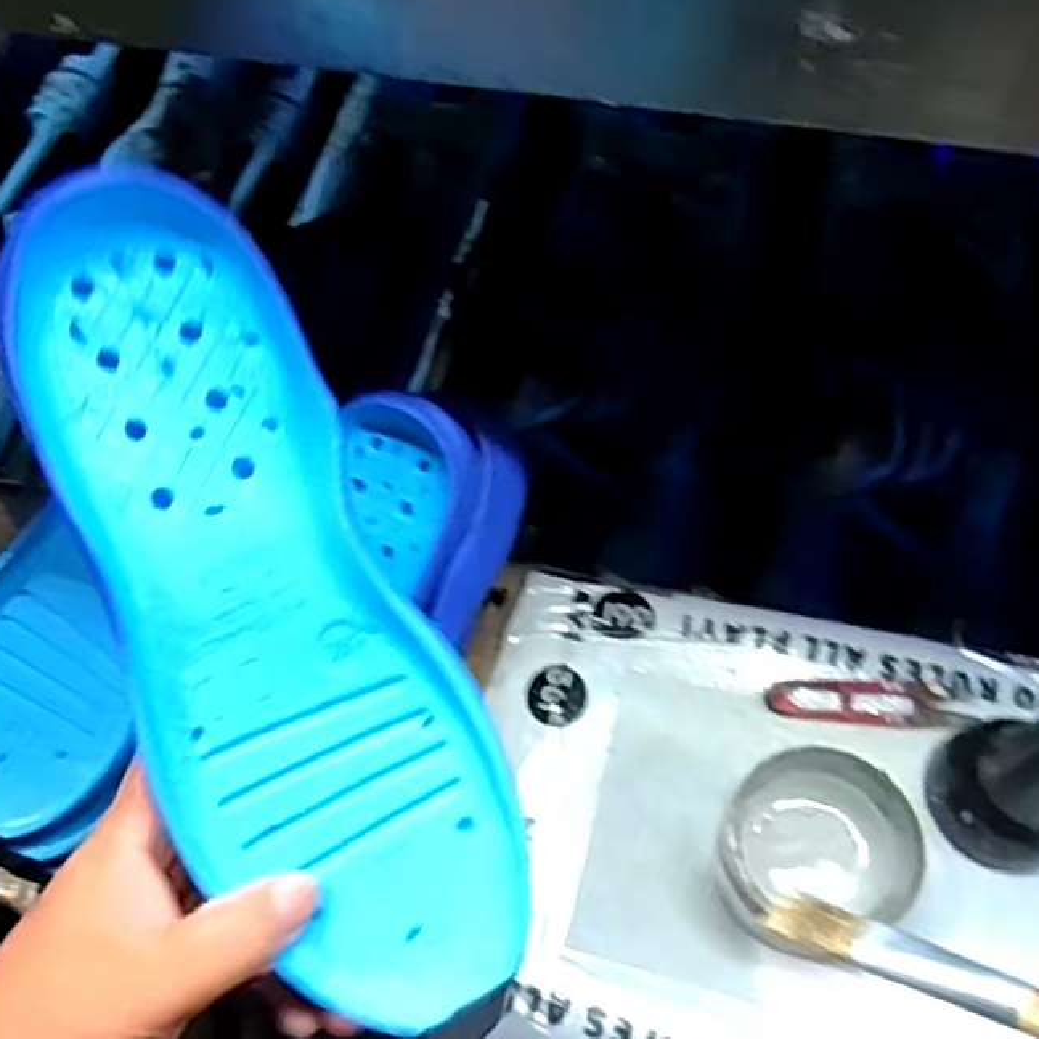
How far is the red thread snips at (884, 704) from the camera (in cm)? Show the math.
Edge pixels: (766, 707), (974, 715)
Real size ≈ 10.6 cm
Size in the image = √((974 − 766)² + (715 − 707)²) = 208 px
Focal length ≈ 1000 px
Distance from the camera = focal length × real size ÷ size in the image = 1000 × 10.6 ÷ 208 = 51.0 cm
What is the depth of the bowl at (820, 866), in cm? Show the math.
Edge pixels: (820, 747), (820, 960)
Real size ≈ 9.7 cm
Size in the image = 960 − 747 = 213 px
Distance from the camera = focal length × real size ÷ size in the image = 1000 × 9.7 ÷ 213 = 45.5 cm
